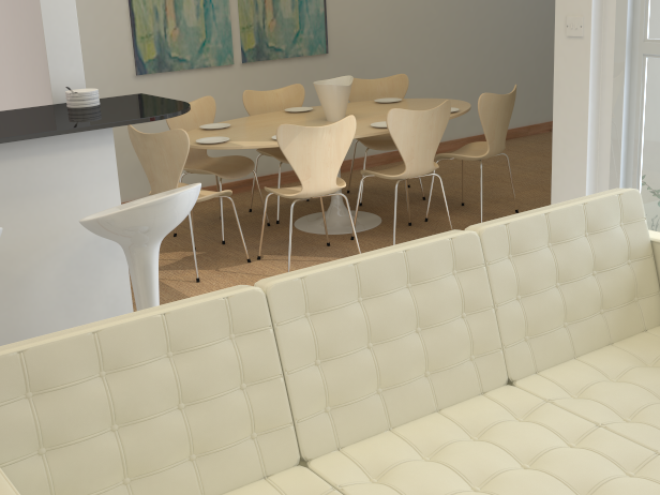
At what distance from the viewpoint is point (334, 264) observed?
271cm

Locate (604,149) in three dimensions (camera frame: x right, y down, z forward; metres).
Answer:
(1.53, -0.55, 5.32)

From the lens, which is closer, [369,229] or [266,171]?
[369,229]

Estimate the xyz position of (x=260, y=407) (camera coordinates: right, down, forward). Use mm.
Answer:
(-184, 425, 2513)

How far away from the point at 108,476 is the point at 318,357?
663 millimetres

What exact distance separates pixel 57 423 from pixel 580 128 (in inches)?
152

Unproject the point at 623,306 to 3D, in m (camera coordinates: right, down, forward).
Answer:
(1.01, 0.21, 3.30)

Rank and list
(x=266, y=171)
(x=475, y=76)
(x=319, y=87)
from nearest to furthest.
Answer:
(x=319, y=87) < (x=266, y=171) < (x=475, y=76)

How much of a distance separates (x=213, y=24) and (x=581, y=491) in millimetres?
5559

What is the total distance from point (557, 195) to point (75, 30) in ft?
9.49

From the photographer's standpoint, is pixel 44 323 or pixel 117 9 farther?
pixel 117 9

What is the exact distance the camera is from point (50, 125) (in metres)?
3.56

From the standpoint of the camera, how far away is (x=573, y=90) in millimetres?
5300

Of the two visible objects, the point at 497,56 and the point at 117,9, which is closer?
the point at 117,9

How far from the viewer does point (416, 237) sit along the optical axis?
6.24 metres

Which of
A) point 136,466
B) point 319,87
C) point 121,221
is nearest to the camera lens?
point 136,466

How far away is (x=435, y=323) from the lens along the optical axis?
2853 mm

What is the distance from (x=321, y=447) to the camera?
2607 millimetres

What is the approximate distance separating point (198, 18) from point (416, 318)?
492 centimetres

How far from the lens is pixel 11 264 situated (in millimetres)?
3565

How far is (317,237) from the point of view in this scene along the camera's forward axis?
6.34 m

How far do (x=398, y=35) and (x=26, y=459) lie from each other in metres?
6.68

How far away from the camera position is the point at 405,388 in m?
2.77
